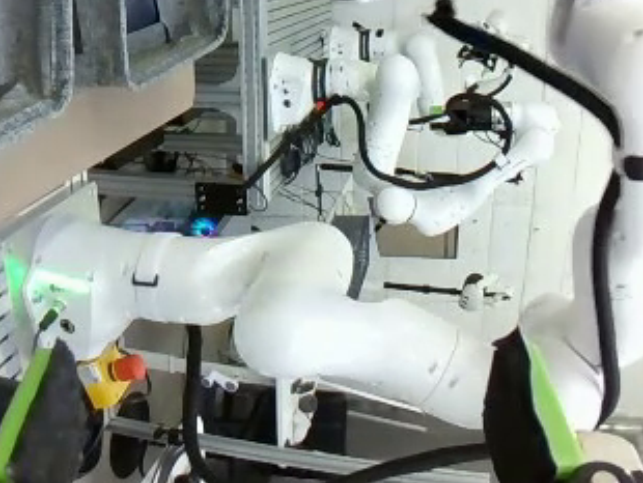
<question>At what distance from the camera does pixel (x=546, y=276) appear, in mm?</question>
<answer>Its depth is about 3736 millimetres.</answer>
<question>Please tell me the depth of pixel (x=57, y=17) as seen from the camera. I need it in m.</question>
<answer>Approximately 0.560 metres.</answer>
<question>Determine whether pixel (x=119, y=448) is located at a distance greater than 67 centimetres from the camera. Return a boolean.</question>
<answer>true</answer>
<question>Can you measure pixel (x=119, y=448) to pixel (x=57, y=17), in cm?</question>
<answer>80.7 centimetres</answer>
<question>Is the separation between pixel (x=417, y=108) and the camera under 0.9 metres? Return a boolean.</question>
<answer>false</answer>
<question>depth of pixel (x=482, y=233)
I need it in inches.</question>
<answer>The camera is 147.4 inches from pixel (x=482, y=233).</answer>
